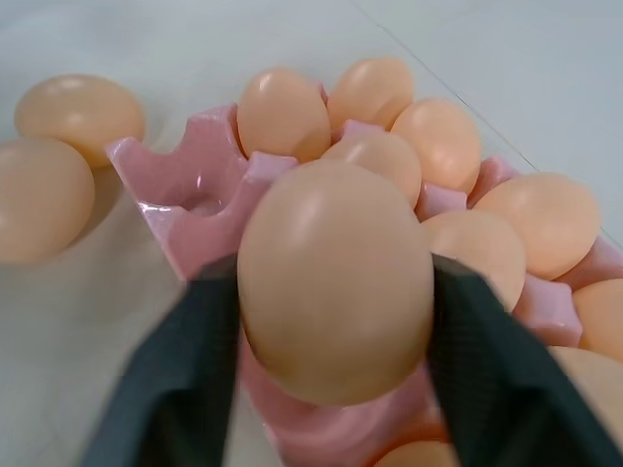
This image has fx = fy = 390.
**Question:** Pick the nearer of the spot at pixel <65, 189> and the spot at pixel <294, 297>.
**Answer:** spot at pixel <294, 297>

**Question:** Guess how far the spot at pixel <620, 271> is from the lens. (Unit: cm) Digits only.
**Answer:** 13.5

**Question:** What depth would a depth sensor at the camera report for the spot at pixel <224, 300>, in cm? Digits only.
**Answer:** 7.3

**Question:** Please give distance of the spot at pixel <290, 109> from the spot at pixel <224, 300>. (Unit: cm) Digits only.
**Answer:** 9.9

